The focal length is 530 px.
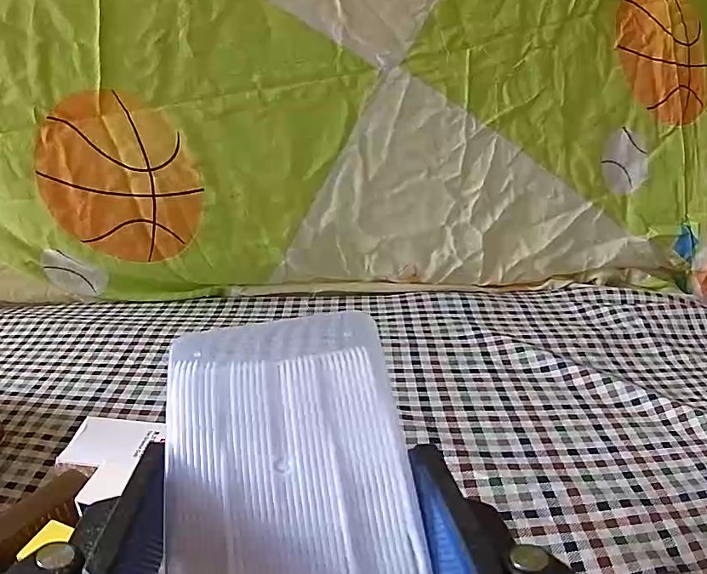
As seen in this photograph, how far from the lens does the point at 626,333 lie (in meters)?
0.40

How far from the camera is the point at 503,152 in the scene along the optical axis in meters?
0.45

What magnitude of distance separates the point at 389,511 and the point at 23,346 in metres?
0.41

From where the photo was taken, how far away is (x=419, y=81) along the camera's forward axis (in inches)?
16.58

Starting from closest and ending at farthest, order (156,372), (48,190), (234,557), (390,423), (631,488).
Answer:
1. (234,557)
2. (390,423)
3. (631,488)
4. (156,372)
5. (48,190)

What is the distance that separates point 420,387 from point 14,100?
0.41 m

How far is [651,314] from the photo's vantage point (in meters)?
0.42

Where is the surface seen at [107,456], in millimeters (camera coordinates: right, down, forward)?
(-117, 81, 221)

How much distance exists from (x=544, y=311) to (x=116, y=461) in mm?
370

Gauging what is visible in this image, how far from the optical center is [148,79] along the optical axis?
38.5cm

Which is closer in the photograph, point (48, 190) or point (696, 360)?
point (696, 360)

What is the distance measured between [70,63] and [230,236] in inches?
8.31

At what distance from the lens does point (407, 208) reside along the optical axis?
17.99 inches

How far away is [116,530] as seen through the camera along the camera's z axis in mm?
76

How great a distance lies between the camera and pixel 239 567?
0.291 ft

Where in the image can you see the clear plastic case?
[292,500]

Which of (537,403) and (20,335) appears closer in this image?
(537,403)

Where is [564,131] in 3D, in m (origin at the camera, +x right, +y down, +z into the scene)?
(0.202, -0.147, 0.452)
